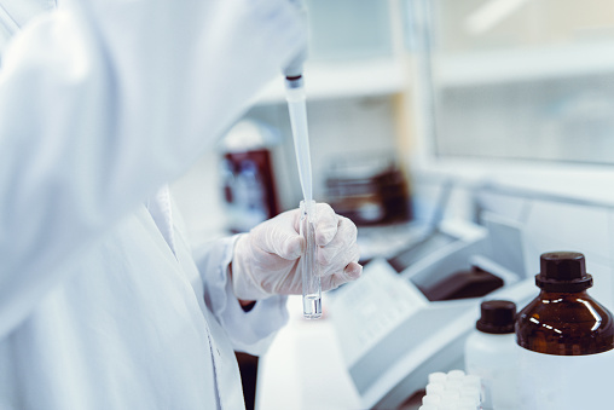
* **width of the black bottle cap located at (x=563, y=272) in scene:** 0.042 metres.
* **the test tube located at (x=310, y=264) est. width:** 0.013 metres.
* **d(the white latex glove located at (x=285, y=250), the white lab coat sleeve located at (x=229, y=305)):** 0.164 metres.
